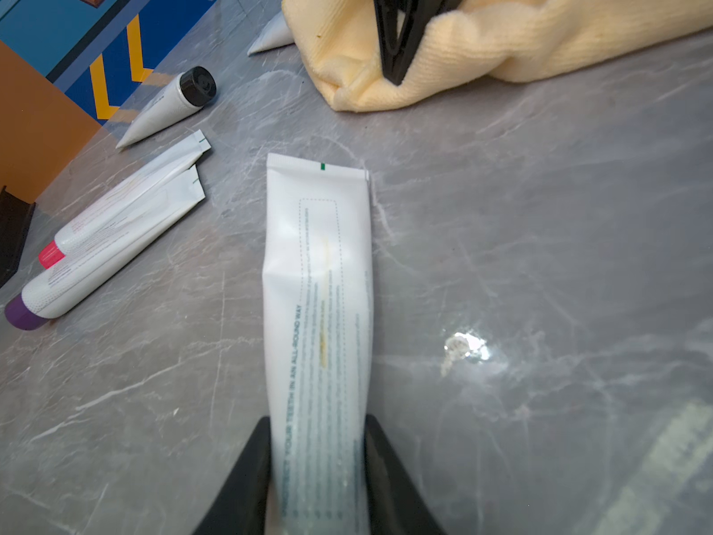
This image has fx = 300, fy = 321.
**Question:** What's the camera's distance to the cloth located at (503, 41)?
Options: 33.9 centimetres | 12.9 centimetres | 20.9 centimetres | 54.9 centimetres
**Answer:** 12.9 centimetres

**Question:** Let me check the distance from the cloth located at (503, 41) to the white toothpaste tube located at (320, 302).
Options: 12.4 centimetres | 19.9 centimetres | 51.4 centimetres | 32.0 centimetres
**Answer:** 12.4 centimetres

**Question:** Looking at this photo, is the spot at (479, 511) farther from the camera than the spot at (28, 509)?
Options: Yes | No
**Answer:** No

